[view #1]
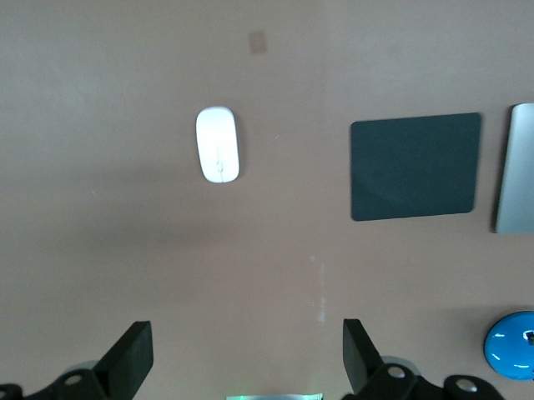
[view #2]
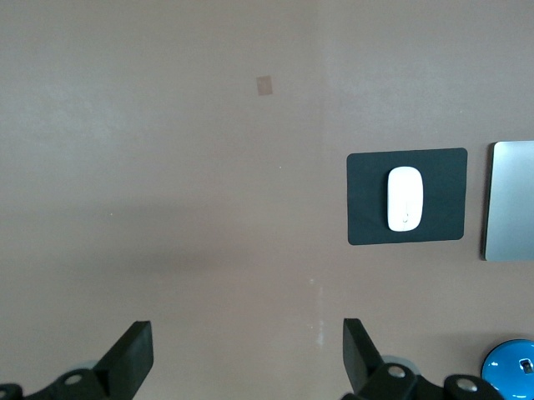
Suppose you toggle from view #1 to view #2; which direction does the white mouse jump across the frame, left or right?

right

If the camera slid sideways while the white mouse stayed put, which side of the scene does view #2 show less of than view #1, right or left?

right

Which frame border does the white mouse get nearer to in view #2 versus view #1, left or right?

right

